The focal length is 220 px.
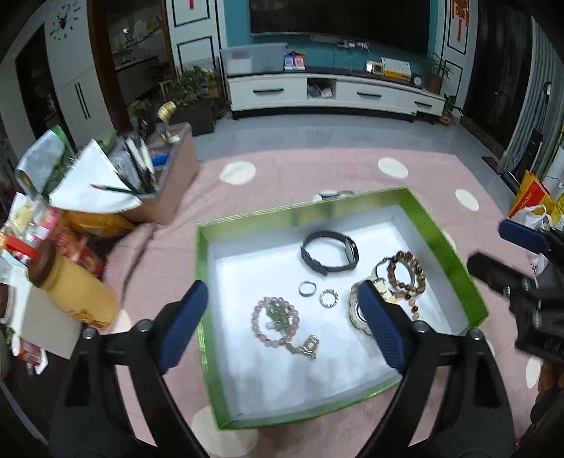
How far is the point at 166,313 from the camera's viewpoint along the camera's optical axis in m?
0.076

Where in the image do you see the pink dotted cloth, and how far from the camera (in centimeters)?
(300, 169), 40.4 centimeters

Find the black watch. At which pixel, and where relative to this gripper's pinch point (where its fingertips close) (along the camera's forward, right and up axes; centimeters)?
[330,251], offset (15.2, 6.4, -0.2)

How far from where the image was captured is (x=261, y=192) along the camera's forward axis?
1.201 ft

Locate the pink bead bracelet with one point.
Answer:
[276, 325]

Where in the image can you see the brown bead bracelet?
[406, 272]

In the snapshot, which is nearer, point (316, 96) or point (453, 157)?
point (453, 157)

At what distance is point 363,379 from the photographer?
17.4 centimetres

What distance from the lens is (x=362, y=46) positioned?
4.373 feet

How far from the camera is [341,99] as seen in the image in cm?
151.1

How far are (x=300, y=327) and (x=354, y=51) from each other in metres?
2.130

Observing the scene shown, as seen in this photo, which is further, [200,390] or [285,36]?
[285,36]

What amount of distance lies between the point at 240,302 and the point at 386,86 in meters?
1.941

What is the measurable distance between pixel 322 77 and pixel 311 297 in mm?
1678

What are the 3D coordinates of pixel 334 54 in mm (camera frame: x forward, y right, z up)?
(1445, 464, 1495)

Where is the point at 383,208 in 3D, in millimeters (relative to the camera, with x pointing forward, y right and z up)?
(280, 143, 21)

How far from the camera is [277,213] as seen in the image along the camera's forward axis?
0.239 m

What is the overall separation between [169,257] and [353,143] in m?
1.363

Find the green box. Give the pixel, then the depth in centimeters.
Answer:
[235, 364], 19.1 centimeters

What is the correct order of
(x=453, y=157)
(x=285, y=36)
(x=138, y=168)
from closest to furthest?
(x=138, y=168) → (x=453, y=157) → (x=285, y=36)

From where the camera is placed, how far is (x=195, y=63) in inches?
54.70

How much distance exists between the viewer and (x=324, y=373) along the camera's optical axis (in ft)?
0.599
